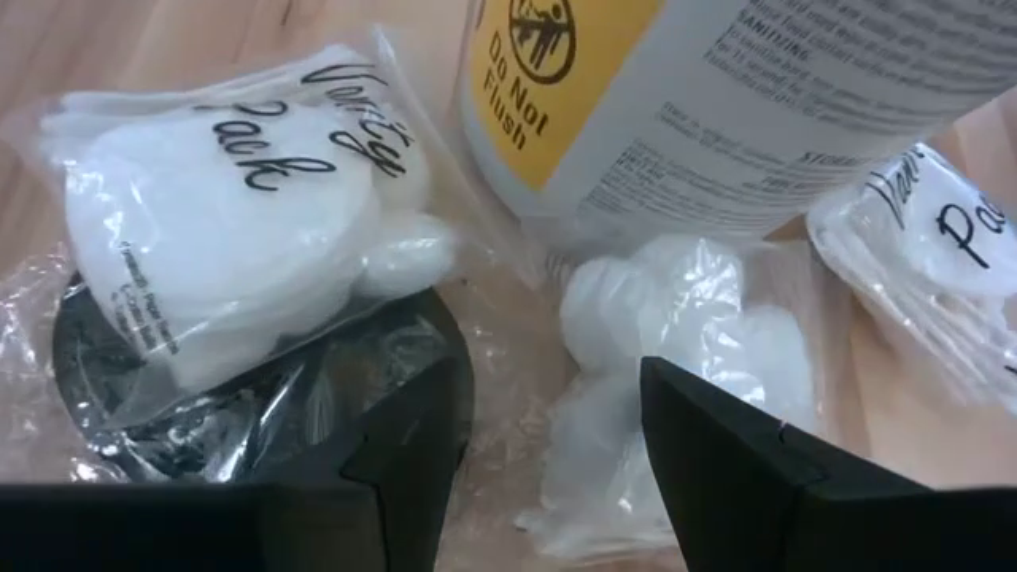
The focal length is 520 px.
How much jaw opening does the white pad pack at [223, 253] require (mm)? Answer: 72 millimetres
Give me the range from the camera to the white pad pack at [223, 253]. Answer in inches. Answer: 3.8 inches
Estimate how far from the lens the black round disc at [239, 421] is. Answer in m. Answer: 0.100 metres
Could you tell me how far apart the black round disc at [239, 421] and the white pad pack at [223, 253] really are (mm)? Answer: 33 millimetres
